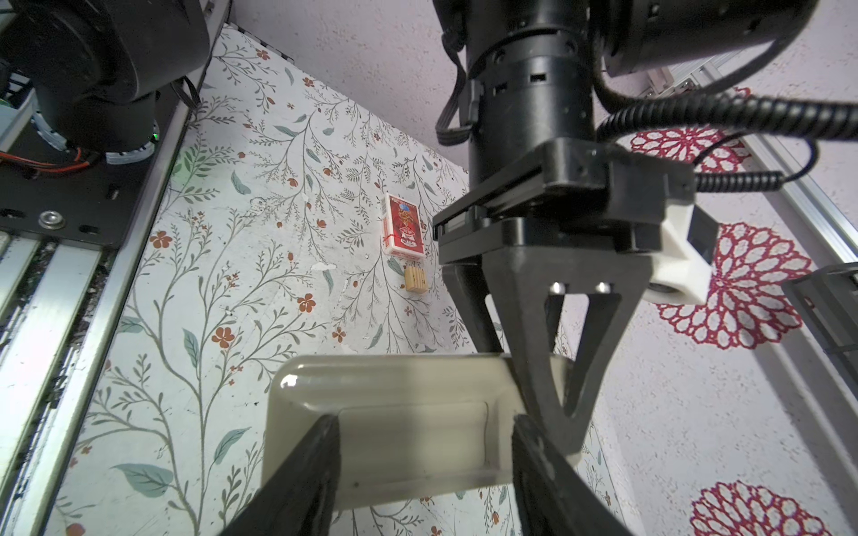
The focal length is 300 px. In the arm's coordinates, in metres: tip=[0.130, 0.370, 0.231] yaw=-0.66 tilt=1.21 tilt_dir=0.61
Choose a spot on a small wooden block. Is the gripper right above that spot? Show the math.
Small wooden block: at (415, 276)
Going straight down, the gripper lands at: (406, 435)
Error right in the picture ≈ 0.141 m
Error up in the picture ≈ 0.217 m
Picture right, in the arm's axes = (cos(yaw), sin(yaw)) = (cos(-0.66), sin(-0.66)) = (0.790, -0.613)
Picture up, in the arm's axes = (-sin(yaw), cos(yaw)) = (0.613, 0.790)
Move = error right × picture right + error up × picture up = 0.141 × (0.790, -0.613) + 0.217 × (0.613, 0.790) = (0.244, 0.085) m
Target = tip + move = (0.130, 0.370) + (0.244, 0.085) = (0.374, 0.455) m
Length of the move = √(0.244² + 0.085²) = 0.258 m
Lined up (within 0.02 m)? 0.258 ≥ 0.02, so no
